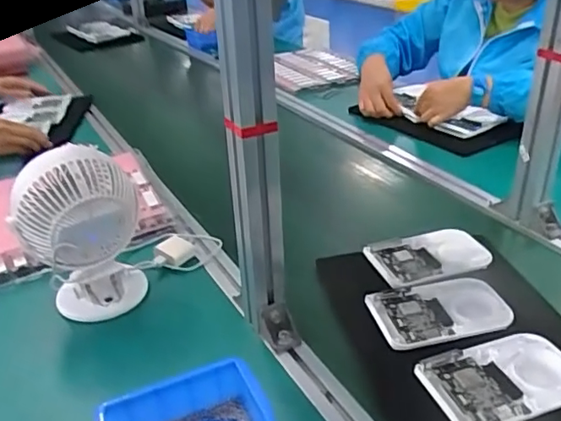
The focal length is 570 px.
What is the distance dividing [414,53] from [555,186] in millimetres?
577

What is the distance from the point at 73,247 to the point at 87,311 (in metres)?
0.11

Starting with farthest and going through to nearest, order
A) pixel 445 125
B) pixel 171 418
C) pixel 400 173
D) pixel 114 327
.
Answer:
pixel 445 125 → pixel 400 173 → pixel 114 327 → pixel 171 418

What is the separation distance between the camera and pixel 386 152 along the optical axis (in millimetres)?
1116

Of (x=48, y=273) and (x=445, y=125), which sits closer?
(x=48, y=273)

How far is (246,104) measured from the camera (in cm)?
55.3

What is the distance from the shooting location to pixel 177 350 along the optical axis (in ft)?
2.20

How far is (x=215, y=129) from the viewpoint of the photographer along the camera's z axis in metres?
1.51

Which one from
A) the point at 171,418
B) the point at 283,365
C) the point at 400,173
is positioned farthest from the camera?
the point at 400,173

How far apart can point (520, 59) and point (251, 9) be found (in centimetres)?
83.2

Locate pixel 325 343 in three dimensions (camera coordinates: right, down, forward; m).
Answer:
(0.054, 0.158, 0.670)

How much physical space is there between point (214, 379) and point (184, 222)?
1.204 feet

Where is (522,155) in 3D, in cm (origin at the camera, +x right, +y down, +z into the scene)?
(34.5, -7.9, 81.0)

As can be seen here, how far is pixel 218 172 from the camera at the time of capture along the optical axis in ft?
5.20

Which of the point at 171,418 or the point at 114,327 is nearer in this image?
the point at 171,418

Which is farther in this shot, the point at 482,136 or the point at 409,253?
the point at 482,136

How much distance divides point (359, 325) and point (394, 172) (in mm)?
466

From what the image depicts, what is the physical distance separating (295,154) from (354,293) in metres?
0.48

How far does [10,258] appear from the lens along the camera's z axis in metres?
0.81

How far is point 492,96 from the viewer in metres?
1.10

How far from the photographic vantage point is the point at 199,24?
191.0 centimetres

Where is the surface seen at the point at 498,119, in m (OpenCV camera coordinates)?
(0.438, -0.183, 1.146)

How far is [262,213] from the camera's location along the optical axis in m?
0.63
